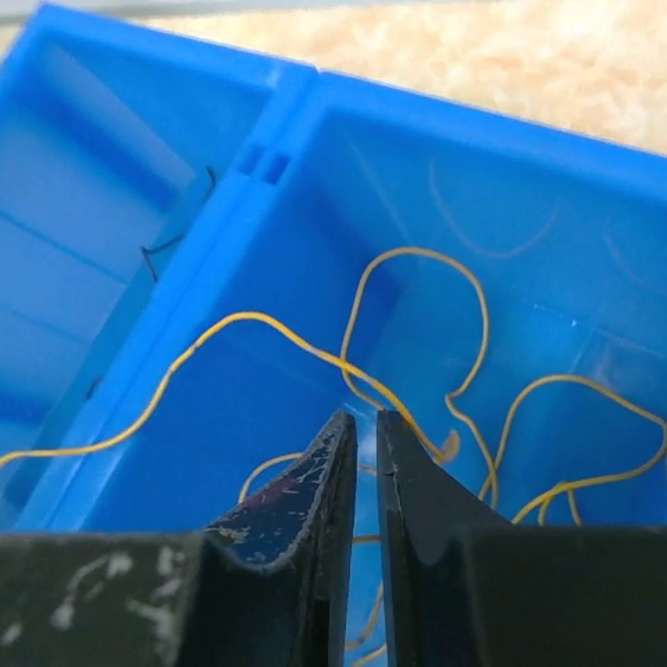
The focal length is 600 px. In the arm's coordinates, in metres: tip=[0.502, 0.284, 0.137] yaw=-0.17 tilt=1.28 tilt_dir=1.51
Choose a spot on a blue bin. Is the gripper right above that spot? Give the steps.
Blue bin: at (21, 263)
Going straight down, the gripper lands at: (455, 485)
Gap right in the picture: about -0.188 m
Gap up in the picture: about 0.100 m
Picture right, in the arm's axes = (cos(yaw), sin(yaw)) = (cos(-0.17), sin(-0.17)) = (0.986, -0.169)
Picture up, in the arm's axes = (-sin(yaw), cos(yaw)) = (0.169, 0.986)
Move = gap right * picture right + gap up * picture up = -0.188 * (0.986, -0.169) + 0.100 * (0.169, 0.986) = (-0.168, 0.130) m
Target = tip + move = (0.502, 0.284) + (-0.168, 0.130) = (0.334, 0.414) m
Length of the move = sqrt((-0.168)^2 + 0.130^2) = 0.212 m
Lined up (within 0.02 m)? 0.212 >= 0.02, so no
